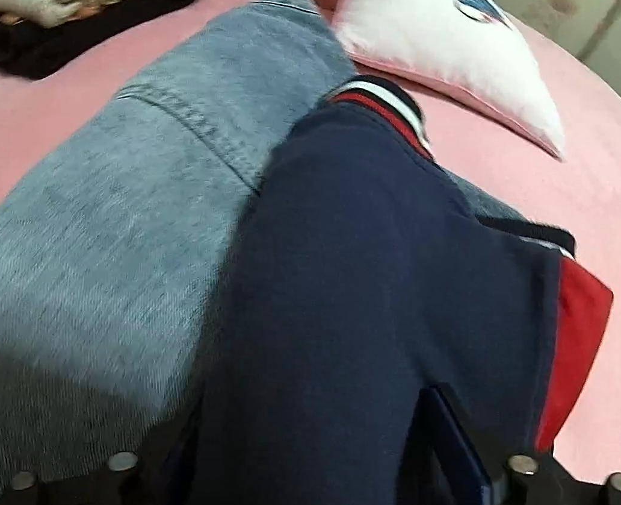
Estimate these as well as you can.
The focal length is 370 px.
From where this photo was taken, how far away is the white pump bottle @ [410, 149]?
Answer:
I don't see any white pump bottle in this image.
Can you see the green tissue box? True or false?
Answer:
false
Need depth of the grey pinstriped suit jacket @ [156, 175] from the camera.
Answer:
I don't see a grey pinstriped suit jacket.
